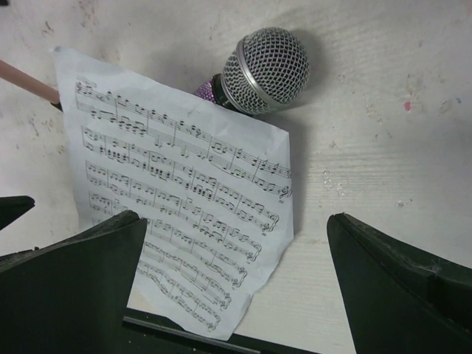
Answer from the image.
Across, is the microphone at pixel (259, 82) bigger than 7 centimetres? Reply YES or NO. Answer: NO
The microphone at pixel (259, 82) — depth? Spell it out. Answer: Nineteen centimetres
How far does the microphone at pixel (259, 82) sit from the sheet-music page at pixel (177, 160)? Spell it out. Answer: Ten centimetres
